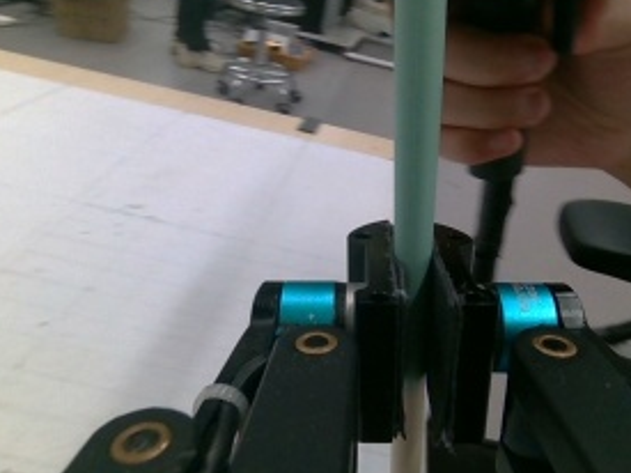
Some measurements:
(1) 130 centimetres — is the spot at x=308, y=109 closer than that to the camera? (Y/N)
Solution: N
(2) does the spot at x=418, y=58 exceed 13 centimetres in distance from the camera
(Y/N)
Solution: N
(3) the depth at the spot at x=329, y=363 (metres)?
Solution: roughly 0.064 metres
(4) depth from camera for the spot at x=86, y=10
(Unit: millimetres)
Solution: roughly 2617 millimetres
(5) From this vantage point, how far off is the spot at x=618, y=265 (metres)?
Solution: roughly 0.327 metres
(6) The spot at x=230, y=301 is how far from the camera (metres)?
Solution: roughly 0.297 metres
